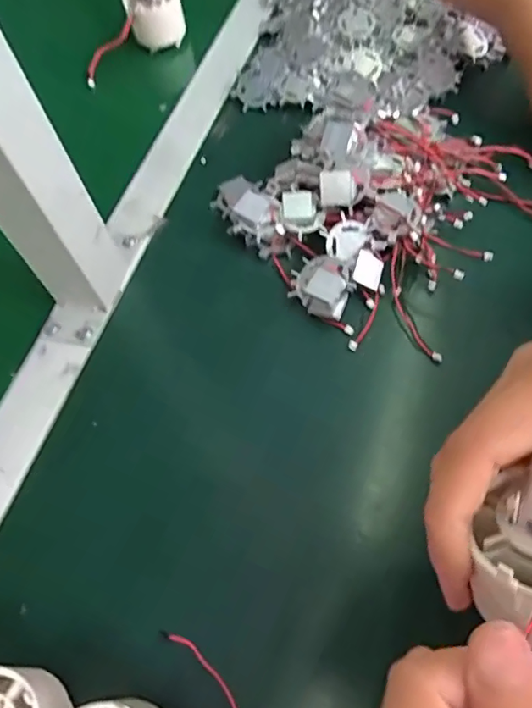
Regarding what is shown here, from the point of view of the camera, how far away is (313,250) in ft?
1.202

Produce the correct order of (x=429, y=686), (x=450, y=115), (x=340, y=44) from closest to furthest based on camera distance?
(x=429, y=686) → (x=450, y=115) → (x=340, y=44)

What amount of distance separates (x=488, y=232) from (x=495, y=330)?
72 mm

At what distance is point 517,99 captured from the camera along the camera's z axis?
0.484m

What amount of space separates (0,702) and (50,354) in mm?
211

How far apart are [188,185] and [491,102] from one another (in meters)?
0.291

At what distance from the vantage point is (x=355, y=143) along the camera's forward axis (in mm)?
345

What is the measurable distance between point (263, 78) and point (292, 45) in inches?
1.70

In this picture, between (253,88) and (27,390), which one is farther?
(253,88)

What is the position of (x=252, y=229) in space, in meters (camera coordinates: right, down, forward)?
(-0.008, -0.084, 0.370)

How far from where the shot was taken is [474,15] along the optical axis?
45.0 cm

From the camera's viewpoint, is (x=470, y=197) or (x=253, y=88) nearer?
(x=470, y=197)

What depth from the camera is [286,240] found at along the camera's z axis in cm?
37.2

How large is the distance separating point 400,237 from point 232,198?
0.136 meters

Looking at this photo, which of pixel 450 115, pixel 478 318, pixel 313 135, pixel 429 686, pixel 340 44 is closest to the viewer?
pixel 429 686

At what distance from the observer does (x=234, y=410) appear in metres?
0.436

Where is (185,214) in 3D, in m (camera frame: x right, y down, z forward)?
(-0.060, -0.103, 0.415)

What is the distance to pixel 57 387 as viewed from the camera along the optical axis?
13.57 inches

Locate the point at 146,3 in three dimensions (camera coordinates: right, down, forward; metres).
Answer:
(-0.108, -0.321, 0.539)

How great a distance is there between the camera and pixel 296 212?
0.363m

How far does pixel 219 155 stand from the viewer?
0.458 metres

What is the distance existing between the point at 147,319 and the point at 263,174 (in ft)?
0.499

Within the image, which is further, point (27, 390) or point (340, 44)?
point (340, 44)
